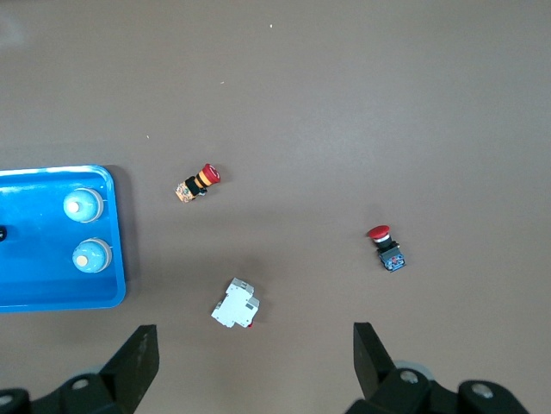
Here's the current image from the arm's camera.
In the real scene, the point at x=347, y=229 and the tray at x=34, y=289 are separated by 24.1 inches, point to point.
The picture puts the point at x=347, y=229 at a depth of 23.8 inches.
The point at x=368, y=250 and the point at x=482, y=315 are 9.7 inches apart.
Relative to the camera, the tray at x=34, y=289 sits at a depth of 25.3 inches.
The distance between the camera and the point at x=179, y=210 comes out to 24.2 inches.
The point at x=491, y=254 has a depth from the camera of 23.6 inches.
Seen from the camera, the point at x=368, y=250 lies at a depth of 24.0 inches.
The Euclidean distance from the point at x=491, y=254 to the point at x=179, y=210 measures 22.6 inches.
